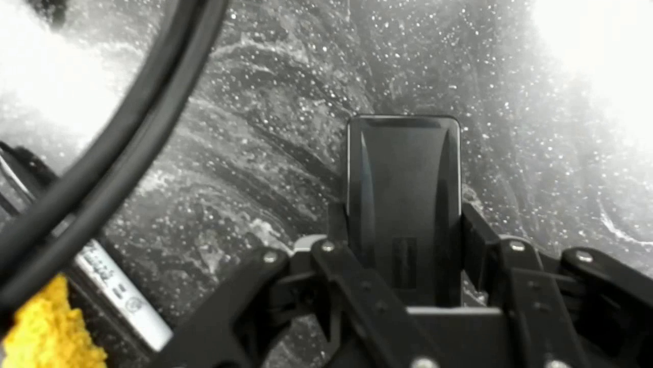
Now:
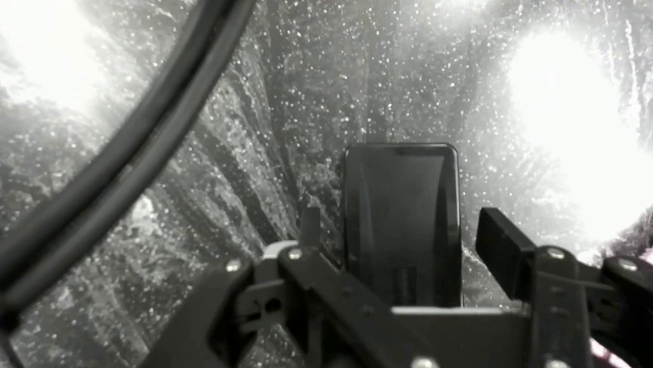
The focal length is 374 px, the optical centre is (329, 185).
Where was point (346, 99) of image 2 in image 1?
[460, 109]
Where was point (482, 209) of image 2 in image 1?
moved
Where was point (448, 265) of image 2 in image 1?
moved
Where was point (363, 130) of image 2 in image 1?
[485, 135]
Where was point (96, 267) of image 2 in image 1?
hidden
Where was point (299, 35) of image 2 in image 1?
[397, 55]
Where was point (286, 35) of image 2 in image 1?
[384, 59]
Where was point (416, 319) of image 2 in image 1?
on the gripper
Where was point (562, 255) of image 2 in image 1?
on the gripper
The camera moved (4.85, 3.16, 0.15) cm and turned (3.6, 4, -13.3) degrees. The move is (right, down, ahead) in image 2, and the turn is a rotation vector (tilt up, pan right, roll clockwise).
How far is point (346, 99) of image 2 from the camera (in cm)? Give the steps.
Match in image 1: (460, 109)
Lens distortion: small
Corrected for the turn = (460, 109) rotated by (-3.6, -4, 13.3) degrees = (441, 163)
Disparity in x = 441 - 346 = 95 px
Pixels from centre = 441 - 329 = 112 px
Depth = (focal length × move right - pixels from centre × move ahead) / disparity = (374 × 4.85 - 112 × 0.15) / 95 = (1813.9 - 16.8) / 95 = 1797.1 / 95 = 18.9 cm
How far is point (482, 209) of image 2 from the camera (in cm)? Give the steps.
Match in image 1: it moved, so can't triangulate
Estimated depth ≈ 15.8 cm
